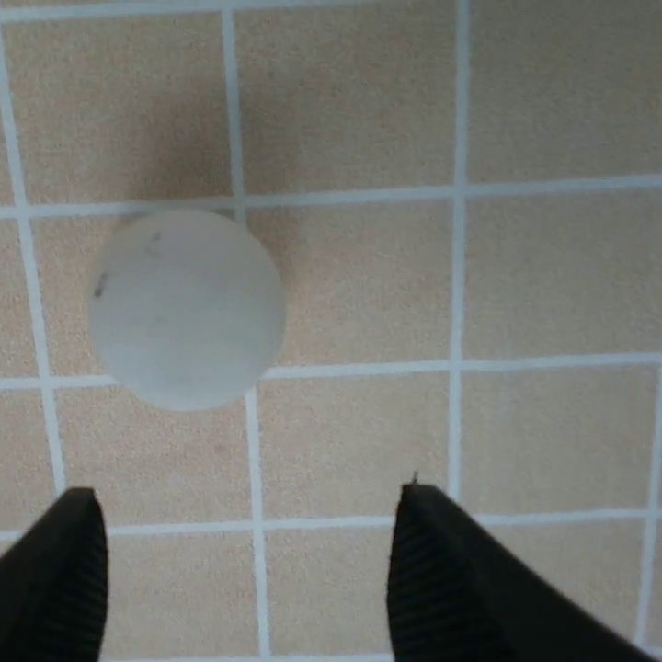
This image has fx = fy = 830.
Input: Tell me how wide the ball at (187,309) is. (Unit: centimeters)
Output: 3.9
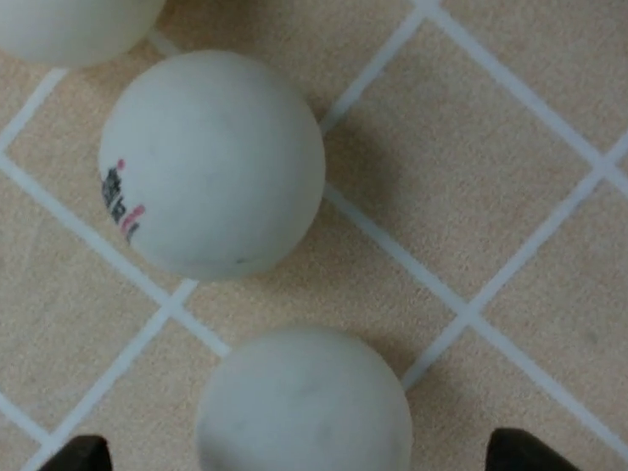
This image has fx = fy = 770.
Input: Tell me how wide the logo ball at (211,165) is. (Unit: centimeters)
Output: 3.7
